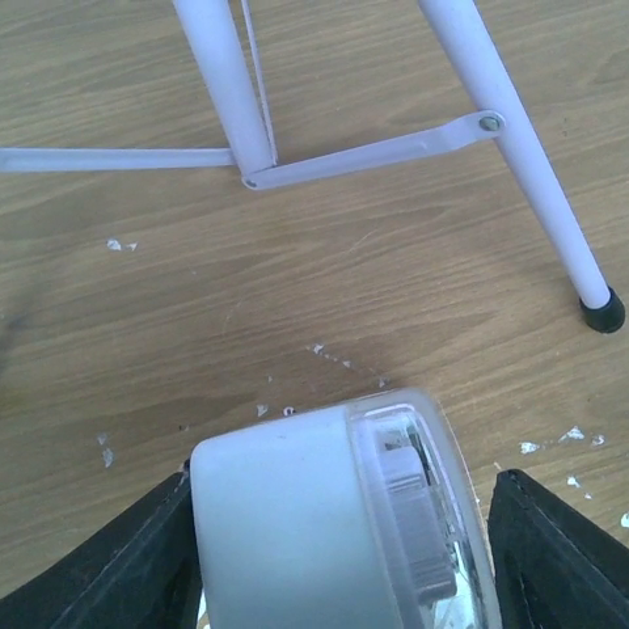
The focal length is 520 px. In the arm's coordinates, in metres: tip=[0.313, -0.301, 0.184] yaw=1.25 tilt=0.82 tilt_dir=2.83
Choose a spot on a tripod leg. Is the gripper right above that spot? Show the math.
Tripod leg: at (455, 20)
Going straight down, the gripper lands at: (348, 504)
Error right in the image ≈ 0.033 m
Error up in the image ≈ 0.129 m
Image right, in the arm's axes = (cos(yaw), sin(yaw)) = (cos(1.25), sin(1.25)) = (0.315, 0.949)
Image up, in the arm's axes = (-sin(yaw), cos(yaw)) = (-0.949, 0.315)
Move = error right × image right + error up × image up = 0.033 × (0.315, 0.949) + 0.129 × (-0.949, 0.315) = (-0.112, 0.072) m
New position = tip + move = (0.313, -0.301) + (-0.112, 0.072) = (0.201, -0.229) m
Distance to move = √((-0.112)² + 0.072²) = 0.133 m
Lined up (within 0.02 m)? 0.133 ≥ 0.02, so no
